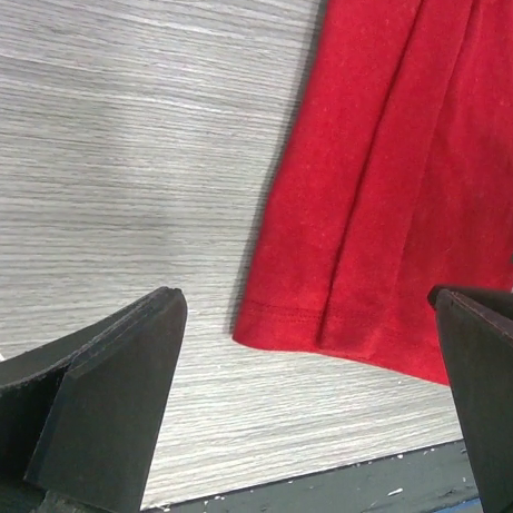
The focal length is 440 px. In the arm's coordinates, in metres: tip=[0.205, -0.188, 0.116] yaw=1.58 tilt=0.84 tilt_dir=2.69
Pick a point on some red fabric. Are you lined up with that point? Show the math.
Red fabric: pixel (447, 100)
Spot straight below the gripper: (228, 256)
Error right in the picture ≈ 0.141 m
Error up in the picture ≈ 0.093 m
Picture right, in the arm's axes = (cos(yaw), sin(yaw)) = (cos(1.58), sin(1.58)) = (-0.009, 1.000)
Picture up, in the arm's axes = (-sin(yaw), cos(yaw)) = (-1.000, -0.009)
Move = error right * picture right + error up * picture up = 0.141 * (-0.009, 1.000) + 0.093 * (-1.000, -0.009) = (-0.094, 0.140) m
New position = tip + move = (0.205, -0.188) + (-0.094, 0.140) = (0.111, -0.048) m
Length of the move = sqrt((-0.094)^2 + 0.140^2) = 0.169 m
Lined up (within 0.02 m)? 0.169 >= 0.02, so no
